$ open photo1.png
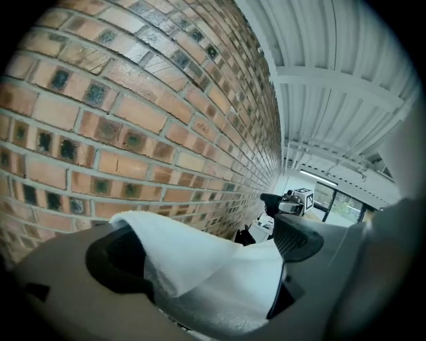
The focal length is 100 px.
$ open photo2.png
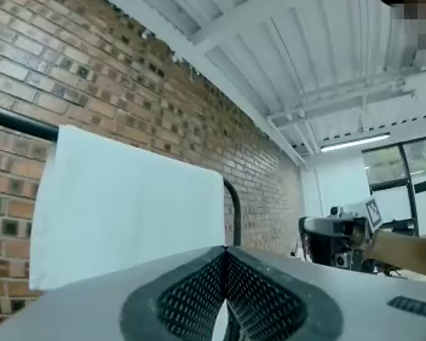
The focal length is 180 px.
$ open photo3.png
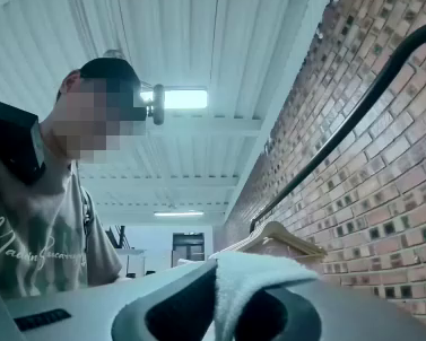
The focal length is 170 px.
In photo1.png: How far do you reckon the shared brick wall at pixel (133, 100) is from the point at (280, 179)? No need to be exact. Estimated: 411 cm.
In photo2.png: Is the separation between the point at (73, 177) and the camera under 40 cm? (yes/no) yes
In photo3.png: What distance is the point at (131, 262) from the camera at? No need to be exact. Estimated at 482 cm.
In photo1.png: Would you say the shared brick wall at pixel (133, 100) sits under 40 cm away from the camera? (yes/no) yes
